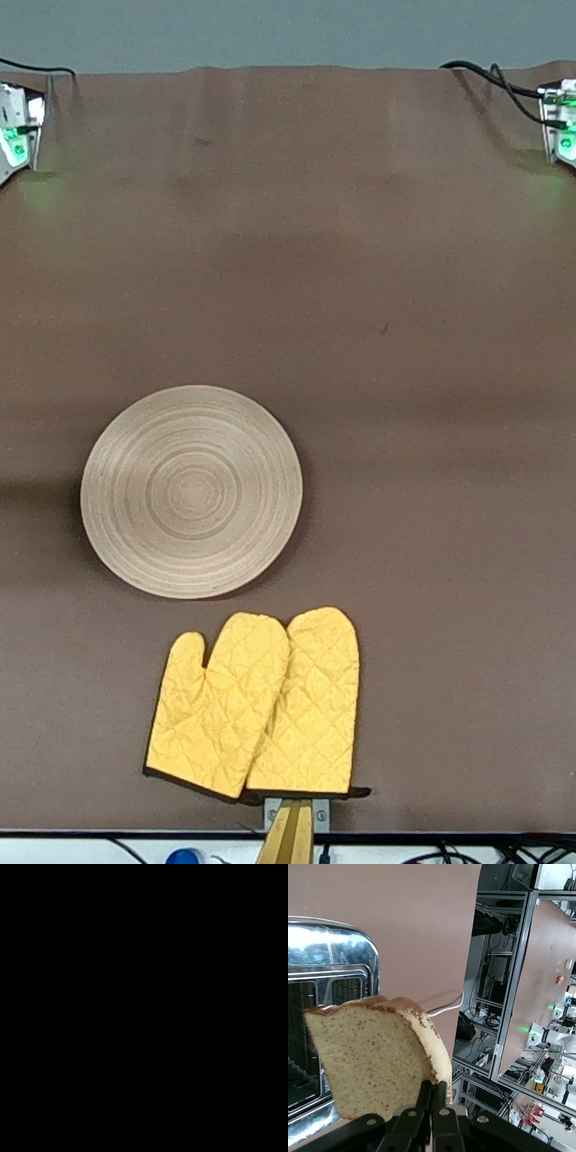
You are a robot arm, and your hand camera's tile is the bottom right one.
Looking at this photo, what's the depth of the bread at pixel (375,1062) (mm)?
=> 170 millimeters.
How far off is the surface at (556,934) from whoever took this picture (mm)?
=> 1709 millimeters.
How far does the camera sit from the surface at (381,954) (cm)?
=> 51.5 centimeters.
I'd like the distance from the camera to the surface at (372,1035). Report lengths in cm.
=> 16.2 centimeters.
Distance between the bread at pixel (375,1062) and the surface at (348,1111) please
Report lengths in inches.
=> 2.5 inches.
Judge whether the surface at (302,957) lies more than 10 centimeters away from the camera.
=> Yep.
